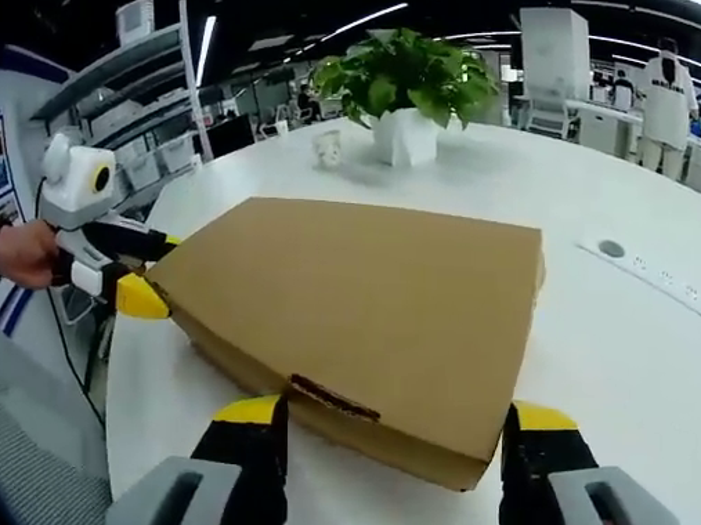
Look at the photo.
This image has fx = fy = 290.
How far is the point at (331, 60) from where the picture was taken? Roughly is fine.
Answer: Somewhere near 0.52 meters.
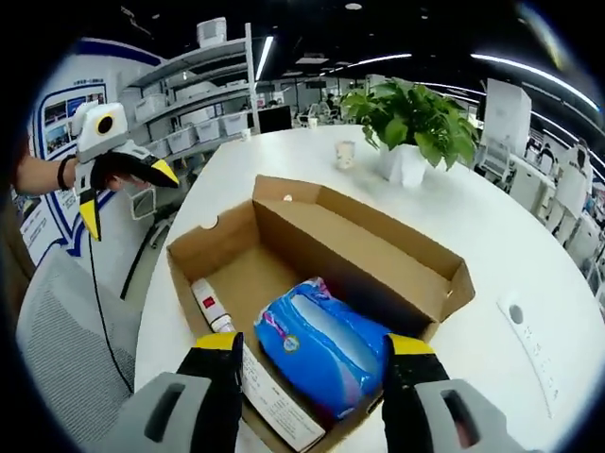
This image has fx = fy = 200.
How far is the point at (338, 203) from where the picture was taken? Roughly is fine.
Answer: Somewhere near 0.37 meters.
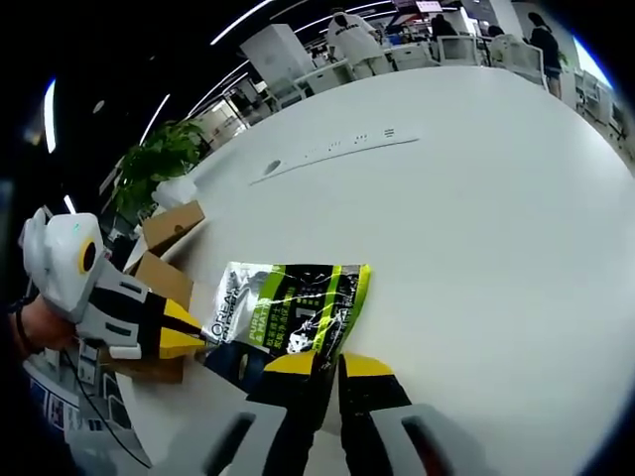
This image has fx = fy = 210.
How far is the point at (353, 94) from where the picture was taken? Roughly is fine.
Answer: Somewhere near 0.46 meters.
